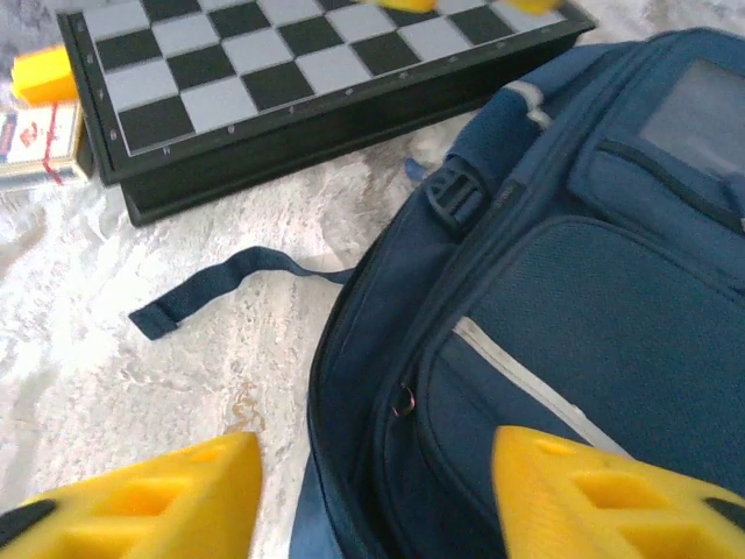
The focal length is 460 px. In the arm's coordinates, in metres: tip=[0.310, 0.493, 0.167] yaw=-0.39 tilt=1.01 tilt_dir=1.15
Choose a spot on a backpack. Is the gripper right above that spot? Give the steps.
Backpack: pixel (552, 288)
Going straight down, the gripper lands at: (365, 512)
Gap right in the picture ≈ 0.081 m
Gap up in the picture ≈ 0.083 m
Picture right, in the arm's axes = (cos(yaw), sin(yaw)) = (cos(-0.39), sin(-0.39)) = (0.925, -0.380)
Picture up, in the arm's axes = (-sin(yaw), cos(yaw)) = (0.380, 0.925)
Move = gap right × picture right + gap up × picture up = 0.081 × (0.925, -0.380) + 0.083 × (0.380, 0.925) = (0.106, 0.046) m
Target = tip + move = (0.310, 0.493) + (0.106, 0.046) = (0.416, 0.539) m
Distance to move = √(0.106² + 0.046²) = 0.116 m
Lined up (within 0.02 m)? 0.116 ≥ 0.02, so no
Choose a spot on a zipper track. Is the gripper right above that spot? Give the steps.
Zipper track: pixel (634, 156)
Going straight down, the gripper lands at: (365, 512)
Gap right in the picture ≈ 0.148 m
Gap up in the picture ≈ 0.171 m
Picture right, in the arm's axes = (cos(yaw), sin(yaw)) = (cos(-0.39), sin(-0.39)) = (0.925, -0.380)
Picture up, in the arm's axes = (-sin(yaw), cos(yaw)) = (0.380, 0.925)
Move = gap right × picture right + gap up × picture up = 0.148 × (0.925, -0.380) + 0.171 × (0.380, 0.925) = (0.202, 0.102) m
Target = tip + move = (0.310, 0.493) + (0.202, 0.102) = (0.512, 0.595) m
Distance to move = √(0.202² + 0.102²) = 0.226 m
Lined up (within 0.02 m)? 0.226 ≥ 0.02, so no
